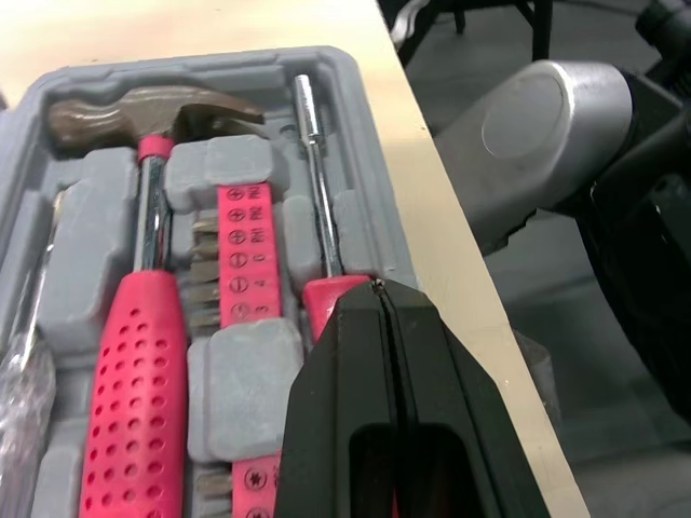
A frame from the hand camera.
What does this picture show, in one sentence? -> A dark gripper is positioned over a grey case of pink-handled hand tools on a light tabletop.
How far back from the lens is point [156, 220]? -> 12.7 cm or so.
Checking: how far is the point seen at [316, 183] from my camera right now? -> I'd estimate 13.4 cm.
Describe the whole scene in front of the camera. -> A grey molded case holding pink-handled tools, including a hammer and a row of bits, lies on a light-coloured table. Dark gripper jaws reach in from the bottom of the view. Beyond the table edge there is a grey floor with silver and black equipment.
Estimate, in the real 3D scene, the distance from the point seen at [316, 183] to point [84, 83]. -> Best guess: 9.5 cm.
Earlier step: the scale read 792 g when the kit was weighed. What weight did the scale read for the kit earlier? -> 792 g
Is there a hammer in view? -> Yes, there is a hammer in view.
